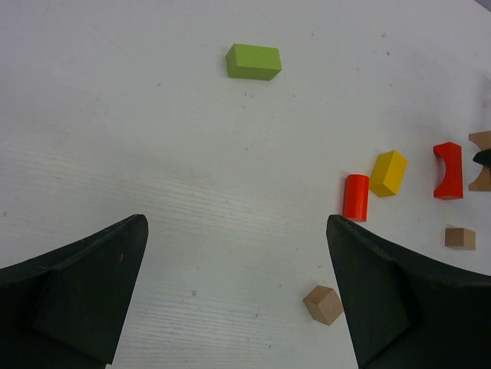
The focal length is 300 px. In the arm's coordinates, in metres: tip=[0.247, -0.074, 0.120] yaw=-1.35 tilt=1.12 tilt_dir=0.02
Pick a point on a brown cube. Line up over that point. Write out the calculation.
Brown cube: at (323, 303)
Where the gripper would land: (185, 246)
Offset right in the image ≈ 0.126 m
Offset up in the image ≈ -0.050 m
Image right, in the arm's axes = (cos(yaw), sin(yaw)) = (cos(-1.35), sin(-1.35)) = (0.219, -0.976)
Image up, in the arm's axes = (-sin(yaw), cos(yaw)) = (0.976, 0.219)
Move = offset right * image right + offset up * image up = 0.126 * (0.219, -0.976) + (-0.050) * (0.976, 0.219) = (-0.021, -0.134) m
New position = tip + move = (0.247, -0.074) + (-0.021, -0.134) = (0.226, -0.208) m
Distance to move = sqrt((-0.021)^2 + (-0.134)^2) = 0.136 m
Lined up to begin with (within 0.02 m)? 0.136 >= 0.02, so no
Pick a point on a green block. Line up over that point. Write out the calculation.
Green block: at (249, 61)
Where the gripper would land: (185, 246)
Offset right in the image ≈ 0.047 m
Offset up in the image ≈ 0.172 m
Image right, in the arm's axes = (cos(yaw), sin(yaw)) = (cos(-1.35), sin(-1.35)) = (0.219, -0.976)
Image up, in the arm's axes = (-sin(yaw), cos(yaw)) = (0.976, 0.219)
Move = offset right * image right + offset up * image up = 0.047 * (0.219, -0.976) + 0.172 * (0.976, 0.219) = (0.178, -0.008) m
New position = tip + move = (0.247, -0.074) + (0.178, -0.008) = (0.425, -0.082) m
Distance to move = sqrt(0.178^2 + (-0.008)^2) = 0.178 m
Lined up to begin with (within 0.02 m)? 0.178 >= 0.02, so no
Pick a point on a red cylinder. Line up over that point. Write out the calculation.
Red cylinder: at (355, 207)
Where the gripper would land: (185, 246)
Offset right in the image ≈ 0.177 m
Offset up in the image ≈ 0.042 m
Image right, in the arm's axes = (cos(yaw), sin(yaw)) = (cos(-1.35), sin(-1.35)) = (0.219, -0.976)
Image up, in the arm's axes = (-sin(yaw), cos(yaw)) = (0.976, 0.219)
Move = offset right * image right + offset up * image up = 0.177 * (0.219, -0.976) + 0.042 * (0.976, 0.219) = (0.080, -0.164) m
New position = tip + move = (0.247, -0.074) + (0.080, -0.164) = (0.327, -0.238) m
Distance to move = sqrt(0.080^2 + (-0.164)^2) = 0.182 m
Lined up to begin with (within 0.02 m)? 0.182 >= 0.02, so no
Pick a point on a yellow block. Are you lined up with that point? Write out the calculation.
Yellow block: at (387, 174)
Where the gripper would land: (185, 246)
Offset right in the image ≈ 0.218 m
Offset up in the image ≈ 0.081 m
Image right, in the arm's axes = (cos(yaw), sin(yaw)) = (cos(-1.35), sin(-1.35)) = (0.219, -0.976)
Image up, in the arm's axes = (-sin(yaw), cos(yaw)) = (0.976, 0.219)
Move = offset right * image right + offset up * image up = 0.218 * (0.219, -0.976) + 0.081 * (0.976, 0.219) = (0.127, -0.195) m
New position = tip + move = (0.247, -0.074) + (0.127, -0.195) = (0.374, -0.269) m
Distance to move = sqrt(0.127^2 + (-0.195)^2) = 0.233 m
Lined up (within 0.02 m)? 0.233 >= 0.02, so no
